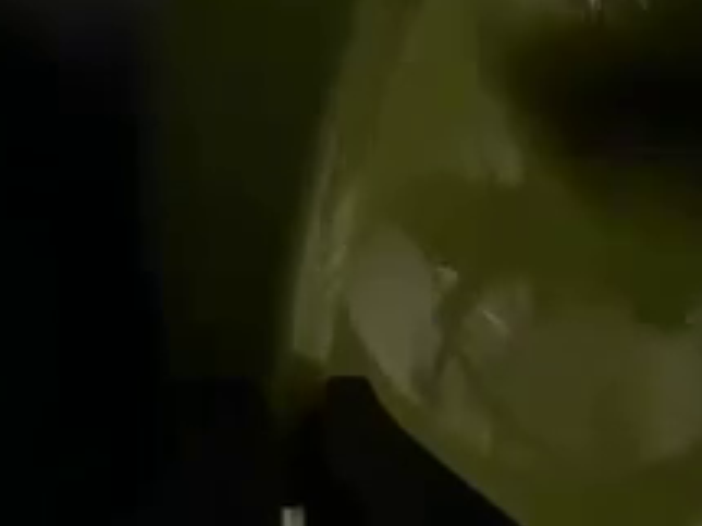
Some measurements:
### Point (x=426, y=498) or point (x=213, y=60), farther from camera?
point (x=213, y=60)

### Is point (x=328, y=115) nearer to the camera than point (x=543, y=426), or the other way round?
point (x=328, y=115)

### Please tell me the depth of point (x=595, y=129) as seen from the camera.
8.3 inches

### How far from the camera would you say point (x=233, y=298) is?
3.9 inches

